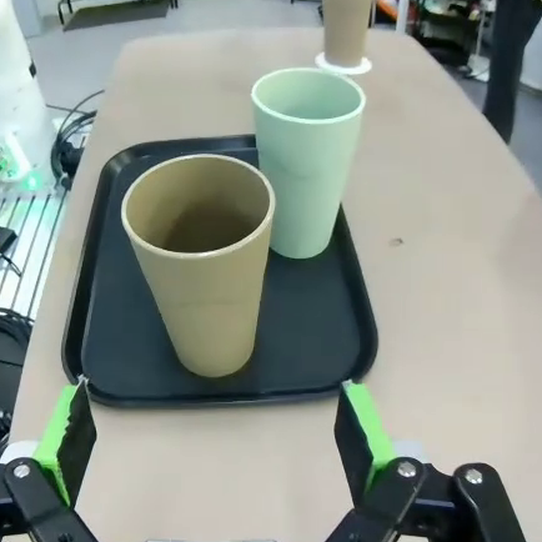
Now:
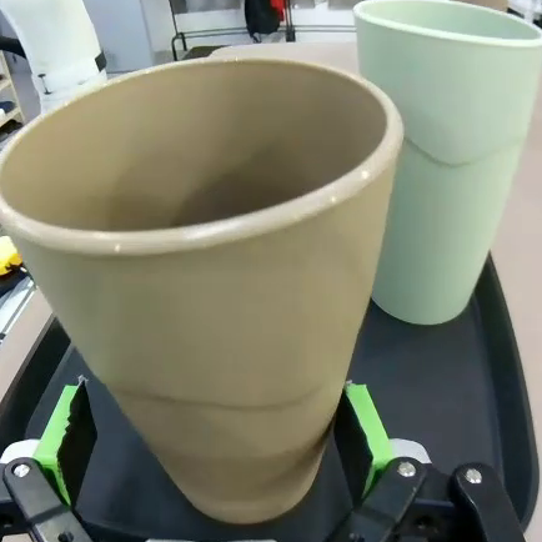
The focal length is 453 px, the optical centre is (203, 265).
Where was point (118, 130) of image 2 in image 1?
[153, 193]
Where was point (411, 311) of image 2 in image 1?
[293, 250]
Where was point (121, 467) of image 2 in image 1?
[147, 362]
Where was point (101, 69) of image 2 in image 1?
[34, 76]
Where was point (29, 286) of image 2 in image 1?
[4, 266]
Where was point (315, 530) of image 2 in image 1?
[259, 373]
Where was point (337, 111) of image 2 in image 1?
[249, 183]
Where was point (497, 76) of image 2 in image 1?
[326, 138]
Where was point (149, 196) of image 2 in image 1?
[164, 218]
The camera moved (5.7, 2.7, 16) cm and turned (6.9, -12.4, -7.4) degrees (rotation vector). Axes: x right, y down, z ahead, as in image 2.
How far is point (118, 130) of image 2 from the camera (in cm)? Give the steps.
Same point in image 1: (153, 193)
Lens distortion: too large to triangulate
Depth by eye ≈ 12.1 cm
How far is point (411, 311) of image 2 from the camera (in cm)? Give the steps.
Same point in image 1: (293, 250)
Lens distortion: too large to triangulate
Depth by eye ≈ 22.4 cm
